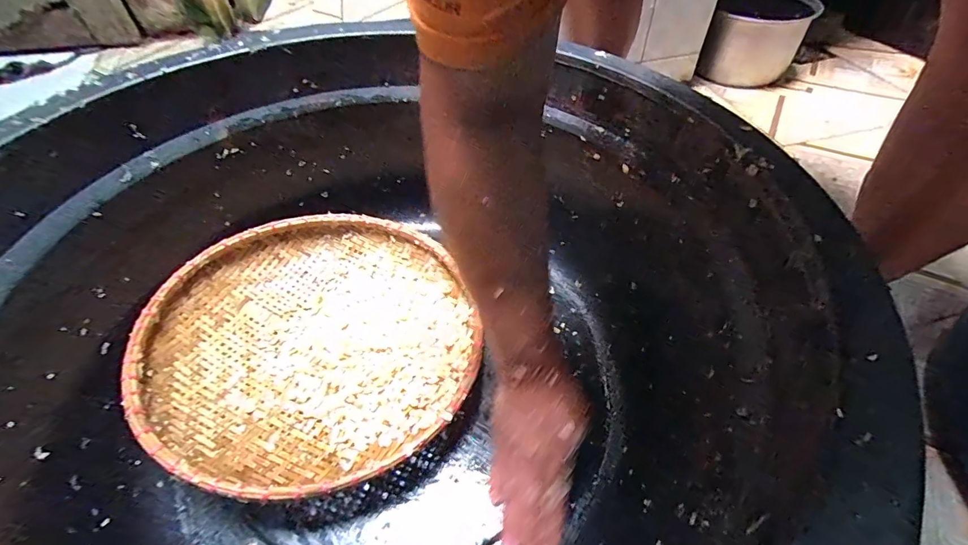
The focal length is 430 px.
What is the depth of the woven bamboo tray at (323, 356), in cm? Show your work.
Opposite edges: (121, 363), (481, 361)
True span ≈ 40.8 cm
Span in the image = √((481 − 121)² + (363 − 361)²) = 360 px
Distance = focal length × true span / span in the image = 430 × 40.8 / 360 = 48.7 cm
